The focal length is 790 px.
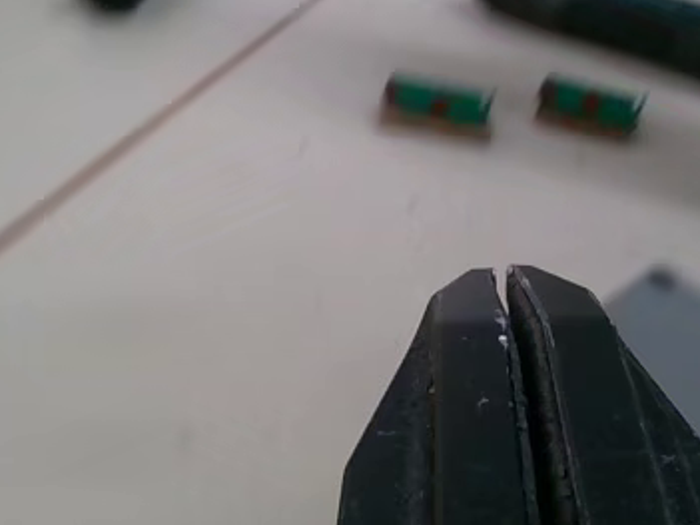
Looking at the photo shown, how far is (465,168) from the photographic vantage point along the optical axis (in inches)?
13.09

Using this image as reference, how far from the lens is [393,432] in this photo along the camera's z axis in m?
0.069

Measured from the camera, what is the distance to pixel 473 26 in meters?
0.443

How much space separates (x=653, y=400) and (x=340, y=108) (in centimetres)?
30.9

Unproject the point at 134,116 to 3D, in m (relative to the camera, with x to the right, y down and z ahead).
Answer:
(-0.093, -0.063, 0.349)

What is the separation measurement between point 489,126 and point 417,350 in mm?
295

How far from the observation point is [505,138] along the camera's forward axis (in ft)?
1.156

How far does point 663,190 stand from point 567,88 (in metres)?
0.067

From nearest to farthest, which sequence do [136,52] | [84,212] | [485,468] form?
[485,468] < [84,212] < [136,52]

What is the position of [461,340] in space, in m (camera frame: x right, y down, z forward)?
(0.011, 0.007, 0.075)

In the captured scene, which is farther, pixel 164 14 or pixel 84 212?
pixel 164 14

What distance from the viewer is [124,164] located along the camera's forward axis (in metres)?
0.322

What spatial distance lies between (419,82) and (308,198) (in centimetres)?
7.9

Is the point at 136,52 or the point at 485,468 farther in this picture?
the point at 136,52

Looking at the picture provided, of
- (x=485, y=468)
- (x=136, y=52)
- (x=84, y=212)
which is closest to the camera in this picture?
(x=485, y=468)

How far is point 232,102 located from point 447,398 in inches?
12.27

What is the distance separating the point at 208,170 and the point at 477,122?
0.394 ft

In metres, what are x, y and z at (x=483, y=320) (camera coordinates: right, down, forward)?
(0.013, 0.006, 0.078)

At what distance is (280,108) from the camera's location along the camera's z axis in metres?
0.360

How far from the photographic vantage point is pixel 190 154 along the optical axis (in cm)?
32.9

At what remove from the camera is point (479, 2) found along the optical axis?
1.519 ft

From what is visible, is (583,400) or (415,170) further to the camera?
(415,170)

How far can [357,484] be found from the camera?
0.214ft
